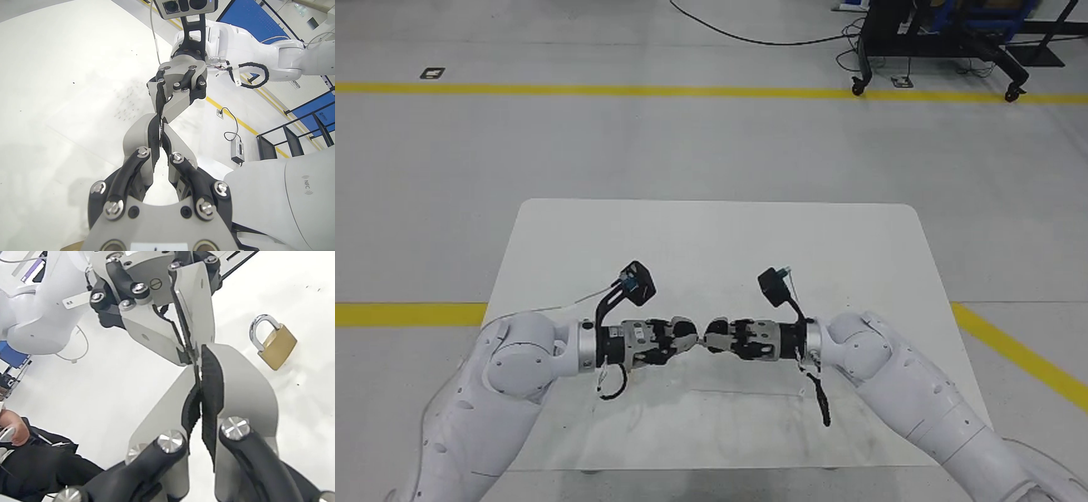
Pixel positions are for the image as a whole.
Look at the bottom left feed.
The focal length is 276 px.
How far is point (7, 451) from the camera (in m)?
1.129
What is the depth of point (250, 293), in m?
0.471
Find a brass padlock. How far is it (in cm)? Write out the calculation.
Pixel: (274, 344)
Edges: (257, 352), (284, 325)
Span in the image = sqrt((284 - 257)^2 + (352 - 325)^2) = 38 px
Real span ≈ 4.2 cm
Depth = focal length * real span / span in the image = 276 * 4.2 / 38 = 30.5 cm
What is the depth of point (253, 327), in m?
0.307
